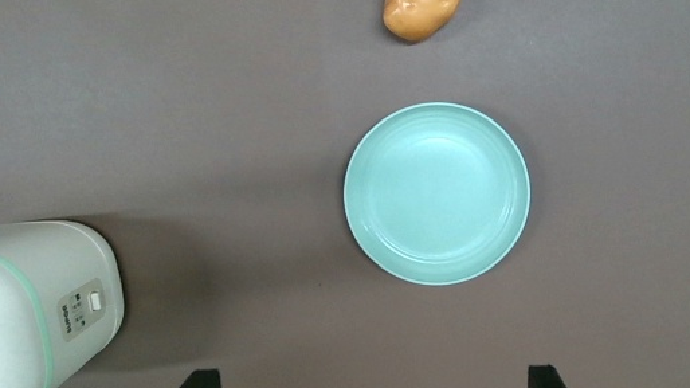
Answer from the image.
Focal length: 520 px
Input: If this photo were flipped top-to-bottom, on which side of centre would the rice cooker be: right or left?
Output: Left
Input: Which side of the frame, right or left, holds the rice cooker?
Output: Left
